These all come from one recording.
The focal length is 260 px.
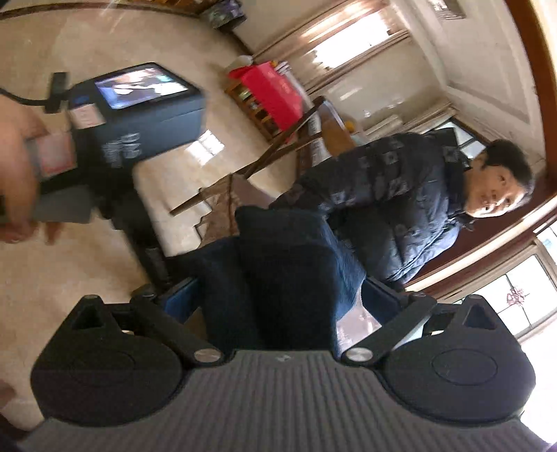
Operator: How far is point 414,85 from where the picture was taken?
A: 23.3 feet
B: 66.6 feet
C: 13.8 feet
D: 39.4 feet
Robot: C
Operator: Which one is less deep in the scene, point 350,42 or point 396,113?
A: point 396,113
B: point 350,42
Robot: B
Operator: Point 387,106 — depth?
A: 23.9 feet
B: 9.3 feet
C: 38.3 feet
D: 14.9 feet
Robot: D
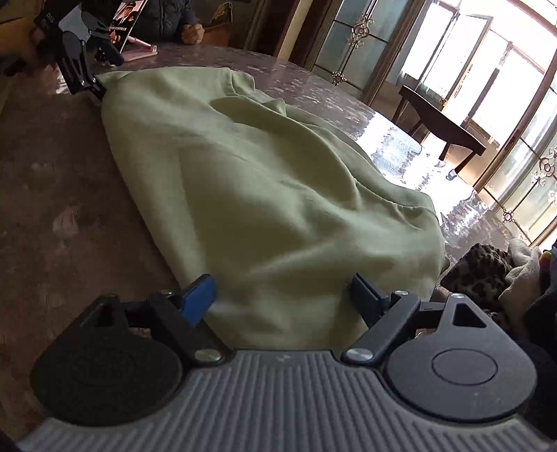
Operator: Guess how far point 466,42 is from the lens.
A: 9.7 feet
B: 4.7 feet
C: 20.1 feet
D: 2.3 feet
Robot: B
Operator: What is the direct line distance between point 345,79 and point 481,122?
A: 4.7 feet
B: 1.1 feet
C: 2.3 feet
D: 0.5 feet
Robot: A
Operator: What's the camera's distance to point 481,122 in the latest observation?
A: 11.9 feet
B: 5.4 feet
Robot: B
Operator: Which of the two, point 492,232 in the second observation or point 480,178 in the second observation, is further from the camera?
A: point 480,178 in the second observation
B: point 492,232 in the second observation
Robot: A
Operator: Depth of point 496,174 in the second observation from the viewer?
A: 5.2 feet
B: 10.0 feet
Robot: A
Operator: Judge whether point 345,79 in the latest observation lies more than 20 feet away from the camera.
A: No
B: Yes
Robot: A
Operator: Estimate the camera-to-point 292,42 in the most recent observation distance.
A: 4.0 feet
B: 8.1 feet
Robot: B
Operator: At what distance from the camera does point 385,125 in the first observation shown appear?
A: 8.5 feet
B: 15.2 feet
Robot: B
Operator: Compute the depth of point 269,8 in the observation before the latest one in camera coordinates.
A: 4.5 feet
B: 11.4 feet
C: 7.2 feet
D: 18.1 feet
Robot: B
